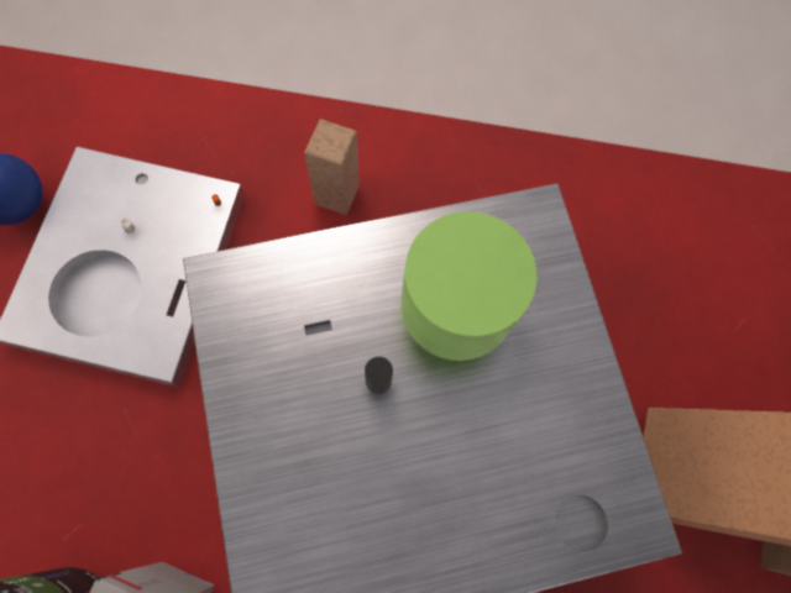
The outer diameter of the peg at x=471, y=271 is 5.1 centimeters.
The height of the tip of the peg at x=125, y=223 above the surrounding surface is 0.7 centimeters.
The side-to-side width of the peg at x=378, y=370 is 1.2 centimeters.
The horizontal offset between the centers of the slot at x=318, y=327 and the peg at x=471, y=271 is 6.3 centimeters.
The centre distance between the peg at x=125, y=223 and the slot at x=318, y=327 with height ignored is 13.4 centimeters.
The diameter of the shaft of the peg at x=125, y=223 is 0.6 centimeters.
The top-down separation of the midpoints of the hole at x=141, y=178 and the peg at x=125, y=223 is 3.1 centimeters.
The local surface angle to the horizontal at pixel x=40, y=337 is 0°.
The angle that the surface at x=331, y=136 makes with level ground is 0°.
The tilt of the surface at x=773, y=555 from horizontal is 90°.
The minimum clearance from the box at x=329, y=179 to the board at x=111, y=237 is 4.2 centimeters.
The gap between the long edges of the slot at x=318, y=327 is 0.5 centimeters.
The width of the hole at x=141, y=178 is 0.7 centimeters.
